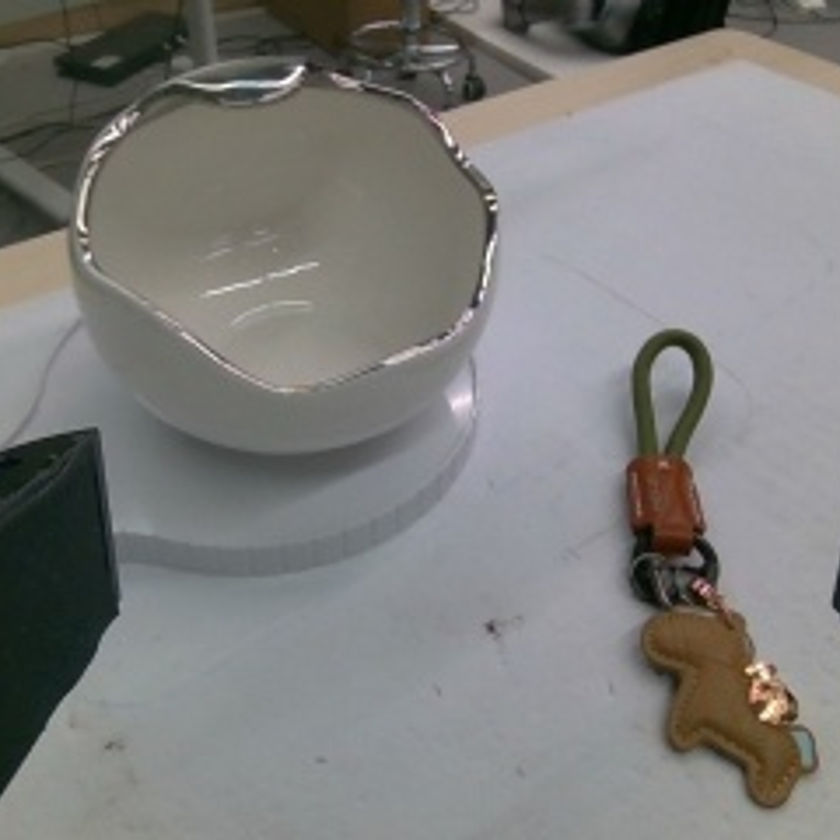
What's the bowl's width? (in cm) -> 12.4 cm
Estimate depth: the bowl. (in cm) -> 29.2 cm
